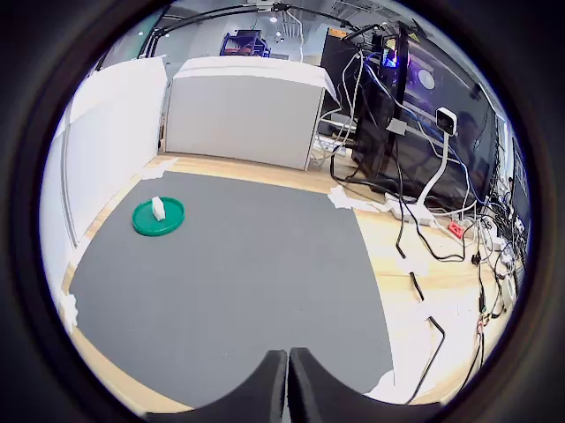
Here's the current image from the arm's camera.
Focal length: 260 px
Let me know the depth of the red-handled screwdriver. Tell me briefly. I'd need a view that shows the red-handled screwdriver, and this one doesn't.
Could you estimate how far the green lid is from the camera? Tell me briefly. Roughly 0.303 metres from the viewpoint.
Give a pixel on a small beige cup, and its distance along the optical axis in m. This photo doesn't show any small beige cup.
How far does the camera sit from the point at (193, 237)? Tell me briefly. Its depth is about 0.293 metres.
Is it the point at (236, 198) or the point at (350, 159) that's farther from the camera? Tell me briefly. Looks like the point at (350, 159).
